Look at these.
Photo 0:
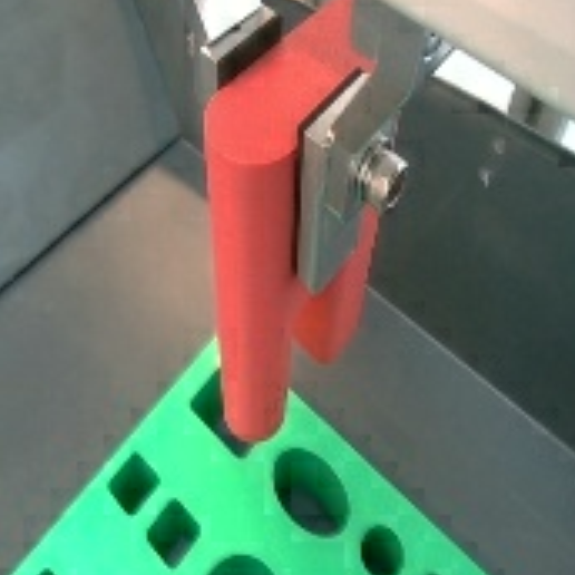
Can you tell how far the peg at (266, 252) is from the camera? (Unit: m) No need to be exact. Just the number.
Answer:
0.13
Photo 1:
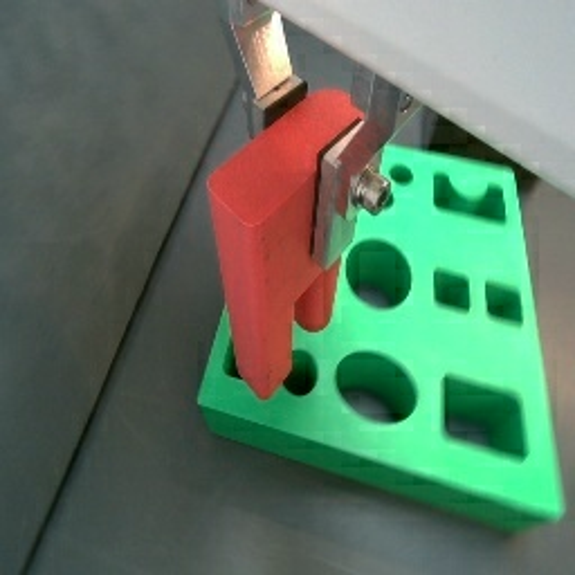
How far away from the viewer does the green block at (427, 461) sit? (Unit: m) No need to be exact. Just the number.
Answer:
0.22
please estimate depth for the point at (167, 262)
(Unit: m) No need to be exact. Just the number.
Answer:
0.35
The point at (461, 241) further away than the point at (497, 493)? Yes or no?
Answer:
yes
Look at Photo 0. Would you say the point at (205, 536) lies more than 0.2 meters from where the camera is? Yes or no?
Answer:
yes
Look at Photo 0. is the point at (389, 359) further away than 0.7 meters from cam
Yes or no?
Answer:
no
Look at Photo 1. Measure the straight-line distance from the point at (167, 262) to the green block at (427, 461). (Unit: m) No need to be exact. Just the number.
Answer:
0.27
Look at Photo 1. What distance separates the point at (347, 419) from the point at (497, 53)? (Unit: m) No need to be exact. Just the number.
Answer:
0.20
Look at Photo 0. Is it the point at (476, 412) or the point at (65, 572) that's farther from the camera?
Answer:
point at (476, 412)
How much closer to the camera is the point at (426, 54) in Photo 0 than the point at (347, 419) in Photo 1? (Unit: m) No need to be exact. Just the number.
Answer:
0.13
